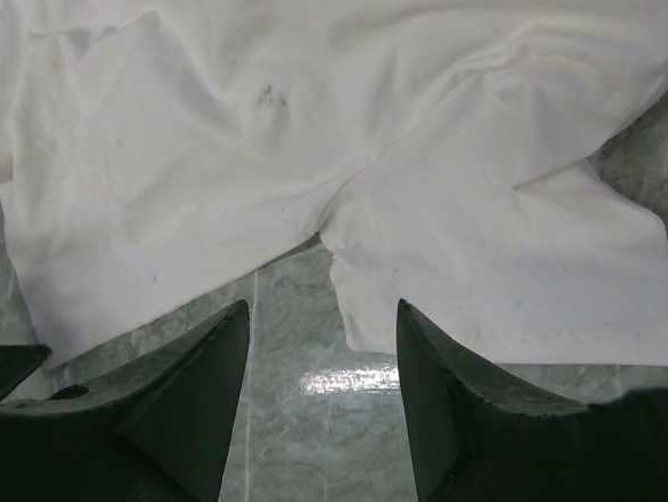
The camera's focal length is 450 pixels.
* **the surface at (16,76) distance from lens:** 46 centimetres
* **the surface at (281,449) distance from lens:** 35 centimetres
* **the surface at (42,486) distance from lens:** 5 centimetres
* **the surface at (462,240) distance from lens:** 27 centimetres
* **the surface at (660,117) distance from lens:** 21 centimetres
